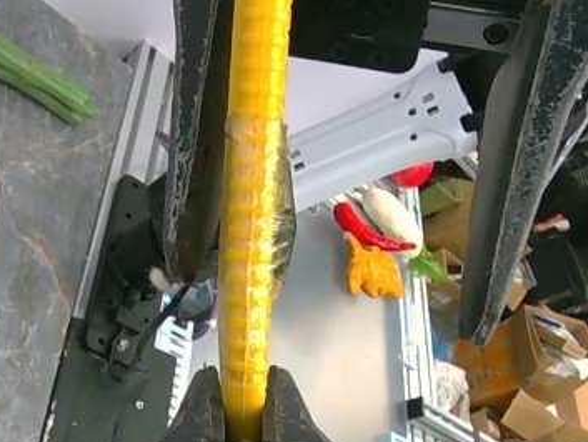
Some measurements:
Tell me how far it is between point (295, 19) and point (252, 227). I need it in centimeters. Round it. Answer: Around 8 cm
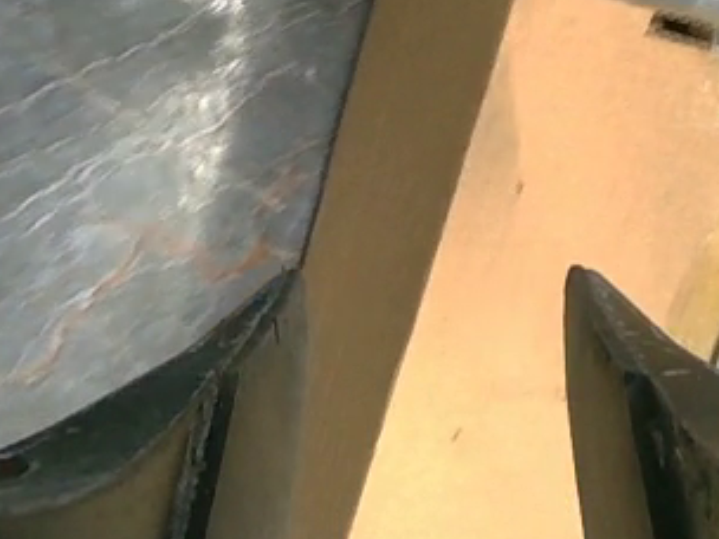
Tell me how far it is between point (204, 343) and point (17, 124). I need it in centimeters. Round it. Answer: Around 8 cm
